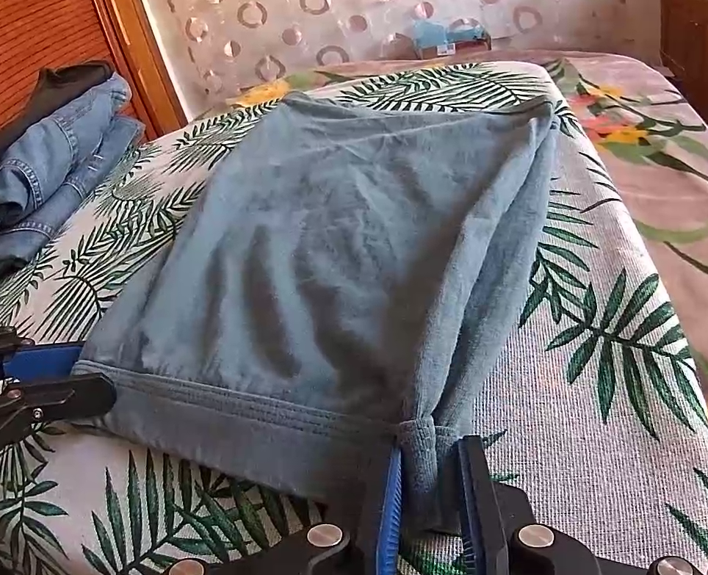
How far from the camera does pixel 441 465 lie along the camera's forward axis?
0.111 meters

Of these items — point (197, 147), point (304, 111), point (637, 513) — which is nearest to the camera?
point (637, 513)

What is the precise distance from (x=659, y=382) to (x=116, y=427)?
8.32 inches

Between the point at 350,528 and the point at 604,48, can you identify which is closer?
the point at 350,528

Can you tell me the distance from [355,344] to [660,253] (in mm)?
543

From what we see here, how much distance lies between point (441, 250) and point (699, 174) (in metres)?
0.732

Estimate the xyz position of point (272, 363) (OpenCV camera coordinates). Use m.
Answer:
(-0.030, 0.027, 0.162)

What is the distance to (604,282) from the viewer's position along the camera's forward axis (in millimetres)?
161

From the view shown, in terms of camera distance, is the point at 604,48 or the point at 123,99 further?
the point at 604,48

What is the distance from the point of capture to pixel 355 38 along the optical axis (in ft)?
6.306

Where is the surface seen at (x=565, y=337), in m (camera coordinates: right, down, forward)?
(0.075, 0.017, 0.150)

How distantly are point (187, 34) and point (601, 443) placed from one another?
2520mm

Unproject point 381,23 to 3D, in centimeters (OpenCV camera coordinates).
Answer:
(7.8, -121.9, 184.8)

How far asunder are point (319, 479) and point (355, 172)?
0.180 metres

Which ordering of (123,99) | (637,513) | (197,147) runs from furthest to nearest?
(123,99) → (197,147) → (637,513)

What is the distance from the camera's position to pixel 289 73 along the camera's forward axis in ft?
6.872

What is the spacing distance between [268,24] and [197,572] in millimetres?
2326

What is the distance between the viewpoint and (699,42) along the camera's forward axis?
1.191 m

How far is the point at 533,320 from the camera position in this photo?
0.523ft

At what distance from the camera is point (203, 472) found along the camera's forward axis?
154 mm

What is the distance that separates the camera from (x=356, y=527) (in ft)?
0.260

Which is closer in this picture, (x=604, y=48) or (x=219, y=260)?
(x=219, y=260)

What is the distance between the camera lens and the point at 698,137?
0.704 meters
